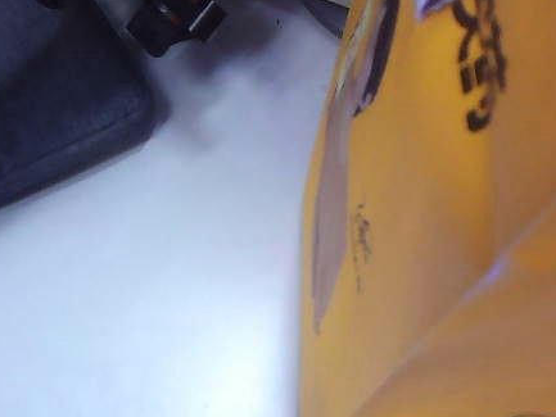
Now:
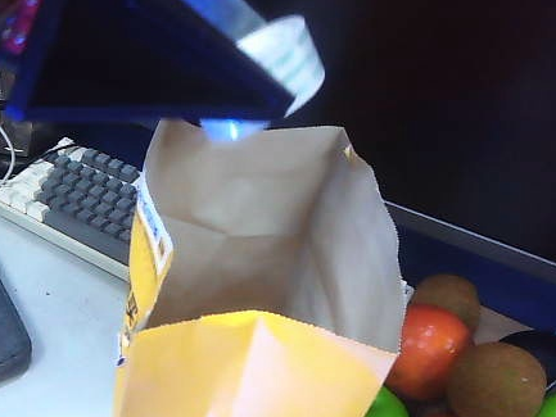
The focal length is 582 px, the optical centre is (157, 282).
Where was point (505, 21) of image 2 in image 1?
out of view
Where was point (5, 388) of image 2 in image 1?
[122, 164]
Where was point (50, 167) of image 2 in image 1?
out of view
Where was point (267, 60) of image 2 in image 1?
out of view
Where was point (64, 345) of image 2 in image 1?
[203, 97]
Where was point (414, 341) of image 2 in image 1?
out of view
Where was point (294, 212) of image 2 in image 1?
out of view
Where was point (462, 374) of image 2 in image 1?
out of view
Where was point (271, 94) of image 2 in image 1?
out of view
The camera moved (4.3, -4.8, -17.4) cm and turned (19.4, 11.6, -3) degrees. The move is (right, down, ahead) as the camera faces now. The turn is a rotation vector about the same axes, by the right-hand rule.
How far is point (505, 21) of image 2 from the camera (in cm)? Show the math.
Match in image 1: out of view, so can't triangulate
Estimated depth ≈ 33.7 cm
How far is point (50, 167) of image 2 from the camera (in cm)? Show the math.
Match in image 1: out of view, so can't triangulate
Estimated depth ≈ 68.5 cm
